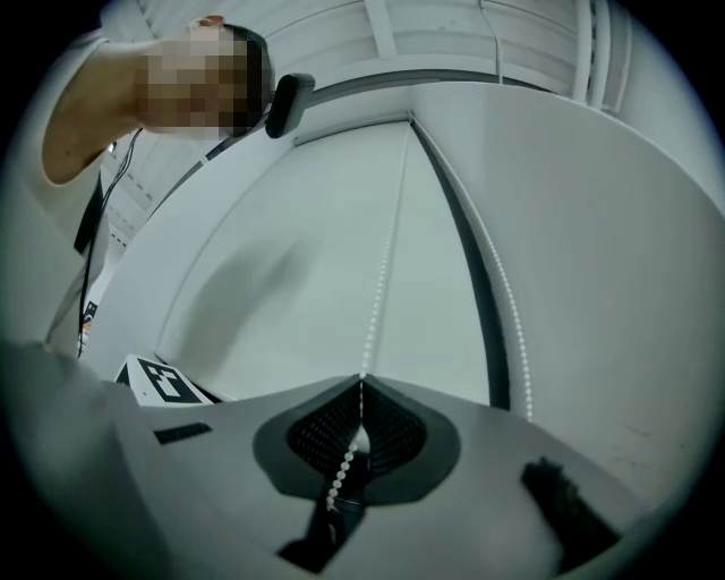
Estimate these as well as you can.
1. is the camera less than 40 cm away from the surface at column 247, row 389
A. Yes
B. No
A. Yes
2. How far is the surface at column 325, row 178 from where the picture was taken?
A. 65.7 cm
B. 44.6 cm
B. 44.6 cm
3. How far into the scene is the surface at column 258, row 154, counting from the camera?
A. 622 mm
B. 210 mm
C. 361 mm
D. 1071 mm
A. 622 mm
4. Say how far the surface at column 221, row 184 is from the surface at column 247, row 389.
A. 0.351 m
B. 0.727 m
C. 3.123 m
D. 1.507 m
B. 0.727 m
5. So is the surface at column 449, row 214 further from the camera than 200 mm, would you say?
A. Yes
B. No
A. Yes
